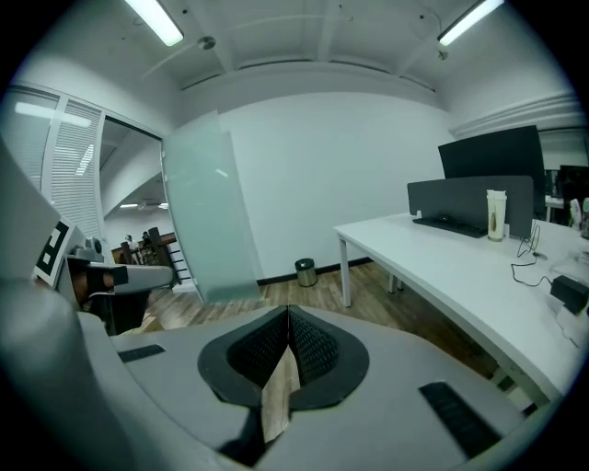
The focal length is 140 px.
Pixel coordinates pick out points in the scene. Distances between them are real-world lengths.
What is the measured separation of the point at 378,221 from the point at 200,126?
209.2cm

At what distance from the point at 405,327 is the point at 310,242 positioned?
134.9cm

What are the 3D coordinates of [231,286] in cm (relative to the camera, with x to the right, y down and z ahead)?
(-76.7, 60.4, 158.9)

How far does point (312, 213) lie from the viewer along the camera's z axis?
1.716 m

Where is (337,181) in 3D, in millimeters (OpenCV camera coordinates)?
(546, -702, 1635)

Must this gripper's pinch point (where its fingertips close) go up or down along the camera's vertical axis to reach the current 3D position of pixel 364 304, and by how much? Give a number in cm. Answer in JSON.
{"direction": "down", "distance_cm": 57.4}

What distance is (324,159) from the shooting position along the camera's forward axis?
1576 millimetres

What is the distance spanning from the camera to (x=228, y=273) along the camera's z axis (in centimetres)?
155.2

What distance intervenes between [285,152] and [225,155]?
774mm

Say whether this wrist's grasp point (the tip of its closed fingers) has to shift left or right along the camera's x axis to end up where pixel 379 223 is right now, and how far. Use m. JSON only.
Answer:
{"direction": "right", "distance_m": 0.631}

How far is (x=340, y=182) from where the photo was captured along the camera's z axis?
1637 mm

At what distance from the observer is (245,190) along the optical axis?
164.5 cm

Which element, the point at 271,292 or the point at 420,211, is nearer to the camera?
the point at 420,211

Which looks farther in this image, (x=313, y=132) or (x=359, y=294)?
(x=313, y=132)

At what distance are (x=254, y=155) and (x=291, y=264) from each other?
58.36 inches

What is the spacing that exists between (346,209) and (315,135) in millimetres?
1021

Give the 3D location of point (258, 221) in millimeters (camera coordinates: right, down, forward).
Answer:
(-449, -208, 1726)

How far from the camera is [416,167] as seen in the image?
1.572 m

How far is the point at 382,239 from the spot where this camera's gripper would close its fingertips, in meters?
0.665

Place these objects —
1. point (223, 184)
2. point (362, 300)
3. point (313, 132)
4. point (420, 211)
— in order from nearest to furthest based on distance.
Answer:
point (420, 211) < point (362, 300) < point (223, 184) < point (313, 132)

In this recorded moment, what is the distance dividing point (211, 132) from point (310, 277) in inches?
80.97

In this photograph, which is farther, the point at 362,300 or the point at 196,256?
the point at 196,256

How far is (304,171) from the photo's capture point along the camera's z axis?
160.6 cm

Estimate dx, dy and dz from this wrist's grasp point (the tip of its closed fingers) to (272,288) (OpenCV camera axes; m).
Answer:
(-0.269, 0.623, 1.680)

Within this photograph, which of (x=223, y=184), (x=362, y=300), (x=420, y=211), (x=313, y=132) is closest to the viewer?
(x=420, y=211)

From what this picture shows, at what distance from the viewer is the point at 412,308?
2.985ft

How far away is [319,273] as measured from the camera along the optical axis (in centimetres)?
188.6
